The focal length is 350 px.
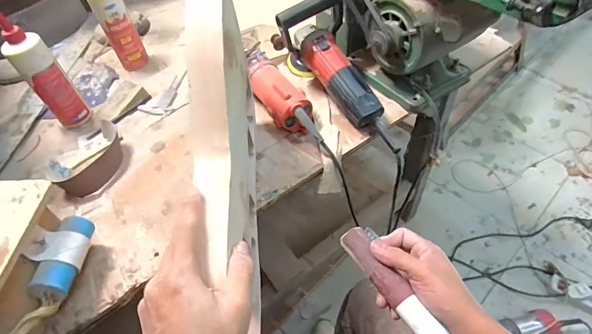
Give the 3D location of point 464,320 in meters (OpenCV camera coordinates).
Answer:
(0.174, 0.159, 0.381)

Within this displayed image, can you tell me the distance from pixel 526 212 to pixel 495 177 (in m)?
0.166

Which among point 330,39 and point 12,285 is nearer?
point 12,285

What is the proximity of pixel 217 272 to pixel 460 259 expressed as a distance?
1.180m

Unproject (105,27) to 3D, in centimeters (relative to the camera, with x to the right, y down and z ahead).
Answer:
(-40.1, -29.3, 72.1)

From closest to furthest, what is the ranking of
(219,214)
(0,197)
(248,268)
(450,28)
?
(248,268), (219,214), (0,197), (450,28)

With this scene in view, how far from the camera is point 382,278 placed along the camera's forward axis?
0.425m

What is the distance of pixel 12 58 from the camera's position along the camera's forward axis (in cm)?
57.7

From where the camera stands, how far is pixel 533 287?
1148mm

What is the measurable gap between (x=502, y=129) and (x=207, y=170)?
5.008ft

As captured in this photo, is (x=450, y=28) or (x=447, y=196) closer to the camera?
(x=450, y=28)

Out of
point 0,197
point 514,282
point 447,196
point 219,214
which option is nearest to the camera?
point 219,214

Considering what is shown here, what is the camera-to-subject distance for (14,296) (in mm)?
416

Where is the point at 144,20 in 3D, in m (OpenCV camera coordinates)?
(-0.398, -0.383, 0.902)

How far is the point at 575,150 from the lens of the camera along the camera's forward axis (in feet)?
4.806

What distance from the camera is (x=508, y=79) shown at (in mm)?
1651

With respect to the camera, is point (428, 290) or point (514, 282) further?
point (514, 282)

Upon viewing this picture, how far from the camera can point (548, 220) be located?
1.256 m

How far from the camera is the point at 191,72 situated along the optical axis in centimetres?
35.1

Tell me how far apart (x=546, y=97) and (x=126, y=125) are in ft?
5.663

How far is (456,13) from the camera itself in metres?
0.548

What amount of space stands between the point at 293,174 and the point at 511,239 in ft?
3.337

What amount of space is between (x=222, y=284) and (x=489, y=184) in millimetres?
1346
